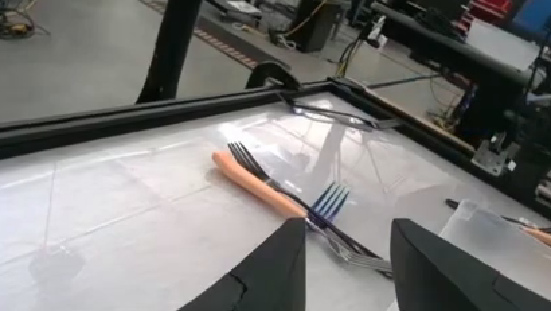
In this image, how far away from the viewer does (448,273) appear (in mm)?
72

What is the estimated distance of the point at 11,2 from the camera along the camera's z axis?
313.0cm

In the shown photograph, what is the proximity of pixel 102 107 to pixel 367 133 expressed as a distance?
1961 mm

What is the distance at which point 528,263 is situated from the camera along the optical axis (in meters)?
0.484

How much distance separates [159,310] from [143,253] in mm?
49

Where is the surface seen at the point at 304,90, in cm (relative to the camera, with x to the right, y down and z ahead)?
(4.9, -10.7, 72.6)

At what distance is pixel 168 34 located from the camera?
2002mm

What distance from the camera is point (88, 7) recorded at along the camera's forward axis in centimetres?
360.3

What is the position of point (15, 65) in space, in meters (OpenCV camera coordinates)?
(-1.363, -0.474, 2.404)

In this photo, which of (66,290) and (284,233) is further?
(66,290)

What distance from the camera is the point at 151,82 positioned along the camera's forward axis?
214.8cm

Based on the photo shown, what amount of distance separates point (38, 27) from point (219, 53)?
1.371 metres

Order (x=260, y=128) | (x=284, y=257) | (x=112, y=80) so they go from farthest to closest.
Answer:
(x=112, y=80)
(x=260, y=128)
(x=284, y=257)

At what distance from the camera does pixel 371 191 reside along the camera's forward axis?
20.23 inches

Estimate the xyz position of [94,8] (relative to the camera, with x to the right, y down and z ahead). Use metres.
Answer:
(-1.448, -1.180, 3.639)

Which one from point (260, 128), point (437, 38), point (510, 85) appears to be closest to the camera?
point (260, 128)

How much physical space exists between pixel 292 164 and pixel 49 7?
3.430 meters

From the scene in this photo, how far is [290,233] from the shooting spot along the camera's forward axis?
94 mm

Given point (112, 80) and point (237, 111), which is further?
point (112, 80)

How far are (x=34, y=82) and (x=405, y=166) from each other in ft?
7.341

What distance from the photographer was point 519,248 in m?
0.504

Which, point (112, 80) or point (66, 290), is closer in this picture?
point (66, 290)

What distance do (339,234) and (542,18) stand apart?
2.793 ft
